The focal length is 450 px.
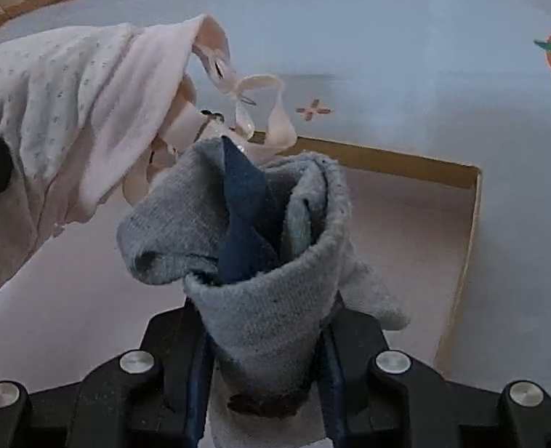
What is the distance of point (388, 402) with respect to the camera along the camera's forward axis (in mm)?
71

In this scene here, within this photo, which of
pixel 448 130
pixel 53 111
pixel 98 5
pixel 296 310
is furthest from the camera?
pixel 98 5

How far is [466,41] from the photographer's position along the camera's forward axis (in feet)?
0.781

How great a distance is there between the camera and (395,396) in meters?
0.071

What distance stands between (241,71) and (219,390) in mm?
232

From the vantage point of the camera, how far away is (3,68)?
104 millimetres

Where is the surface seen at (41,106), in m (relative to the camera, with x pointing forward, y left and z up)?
(0.109, 0.065, 0.031)

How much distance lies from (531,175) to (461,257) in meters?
0.057

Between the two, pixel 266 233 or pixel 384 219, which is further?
pixel 384 219

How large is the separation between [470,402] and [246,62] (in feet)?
0.865

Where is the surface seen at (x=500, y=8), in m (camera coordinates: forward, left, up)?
(0.250, -0.157, 0.141)

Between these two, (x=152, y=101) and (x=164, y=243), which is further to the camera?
(x=152, y=101)

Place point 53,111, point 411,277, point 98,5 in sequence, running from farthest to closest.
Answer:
point 98,5
point 411,277
point 53,111

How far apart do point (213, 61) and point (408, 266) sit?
0.102m

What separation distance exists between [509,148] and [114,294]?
0.193 m

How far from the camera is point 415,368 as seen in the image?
0.075 metres

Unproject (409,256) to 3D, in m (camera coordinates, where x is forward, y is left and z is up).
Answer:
(0.163, -0.050, -0.013)

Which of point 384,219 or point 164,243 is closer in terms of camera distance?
point 164,243

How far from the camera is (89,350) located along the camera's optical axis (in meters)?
0.179

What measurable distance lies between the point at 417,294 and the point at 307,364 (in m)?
0.077

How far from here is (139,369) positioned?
74mm

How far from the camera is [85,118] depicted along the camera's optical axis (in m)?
0.115

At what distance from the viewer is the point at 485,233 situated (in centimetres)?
16.5
